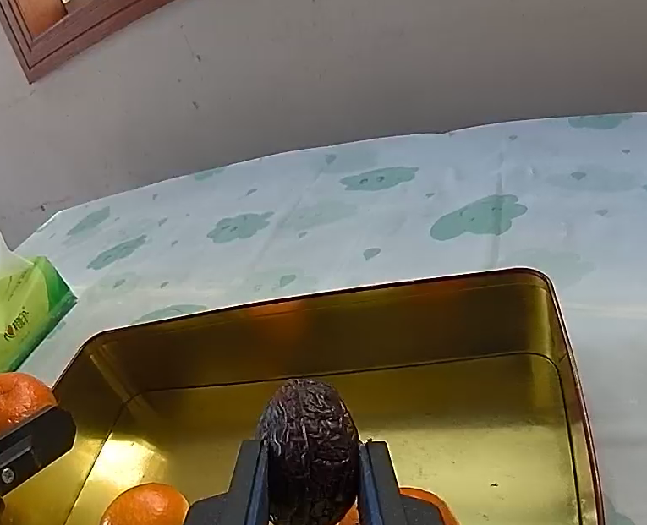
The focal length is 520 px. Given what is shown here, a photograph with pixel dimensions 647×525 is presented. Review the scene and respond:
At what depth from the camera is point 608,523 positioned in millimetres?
145

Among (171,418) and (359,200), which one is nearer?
(171,418)

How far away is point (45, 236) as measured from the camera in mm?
672

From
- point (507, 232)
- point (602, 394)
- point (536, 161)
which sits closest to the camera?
point (602, 394)

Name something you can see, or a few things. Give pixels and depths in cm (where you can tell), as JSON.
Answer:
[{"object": "dark wrinkled fruit", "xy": [309, 454], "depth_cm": 10.8}, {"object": "tray", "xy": [567, 393]}]

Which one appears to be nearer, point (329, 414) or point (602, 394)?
point (329, 414)

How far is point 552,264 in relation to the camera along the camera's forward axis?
10.79 inches

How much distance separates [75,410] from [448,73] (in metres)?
0.507

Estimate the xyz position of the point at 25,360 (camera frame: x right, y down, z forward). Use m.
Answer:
(-0.251, 0.076, 0.382)

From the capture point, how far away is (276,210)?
448 mm

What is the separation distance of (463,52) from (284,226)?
303 millimetres

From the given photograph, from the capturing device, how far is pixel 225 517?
86 millimetres

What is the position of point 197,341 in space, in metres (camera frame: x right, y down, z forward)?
(-0.064, 0.039, 0.257)

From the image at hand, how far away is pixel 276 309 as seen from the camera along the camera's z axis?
0.237m

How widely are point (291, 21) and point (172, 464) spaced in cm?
53.5

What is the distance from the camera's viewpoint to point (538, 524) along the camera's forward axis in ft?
0.507

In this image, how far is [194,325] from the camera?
0.825 feet

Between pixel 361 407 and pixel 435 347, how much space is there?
0.044 m
